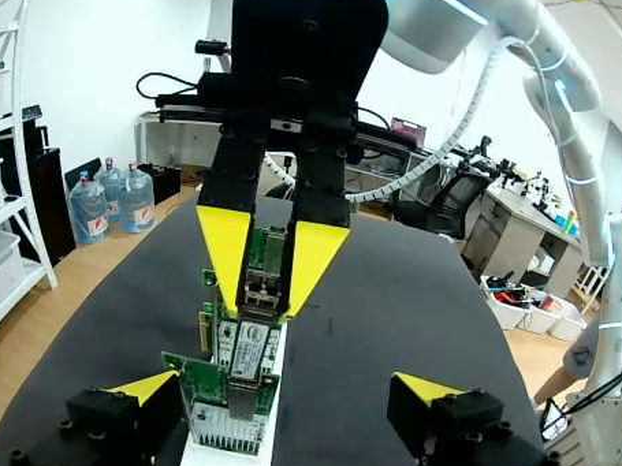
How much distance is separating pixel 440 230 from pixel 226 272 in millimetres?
1851

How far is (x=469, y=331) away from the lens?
1.367ft

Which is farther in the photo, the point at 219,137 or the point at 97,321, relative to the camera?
the point at 219,137

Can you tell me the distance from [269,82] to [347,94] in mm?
42

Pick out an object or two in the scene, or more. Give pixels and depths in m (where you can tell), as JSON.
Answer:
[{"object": "network port", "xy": [254, 346], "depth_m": 0.114}, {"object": "optical module", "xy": [259, 297]}]

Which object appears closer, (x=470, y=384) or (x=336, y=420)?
(x=336, y=420)

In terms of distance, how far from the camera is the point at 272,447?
213 millimetres

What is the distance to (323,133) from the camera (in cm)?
15.4

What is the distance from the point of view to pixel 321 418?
0.252 metres

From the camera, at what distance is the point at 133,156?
92.96 inches

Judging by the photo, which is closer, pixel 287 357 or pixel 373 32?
pixel 373 32

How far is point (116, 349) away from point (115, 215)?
6.365 ft

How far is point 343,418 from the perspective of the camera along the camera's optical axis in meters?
0.255

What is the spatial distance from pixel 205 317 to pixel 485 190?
7.305 ft

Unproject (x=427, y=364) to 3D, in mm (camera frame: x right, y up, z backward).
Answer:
(164, -173, -342)

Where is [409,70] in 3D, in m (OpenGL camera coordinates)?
(1.041, 1.710, -2.528)

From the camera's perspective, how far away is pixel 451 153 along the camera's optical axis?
2.357 meters

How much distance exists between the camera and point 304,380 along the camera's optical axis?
11.44 inches
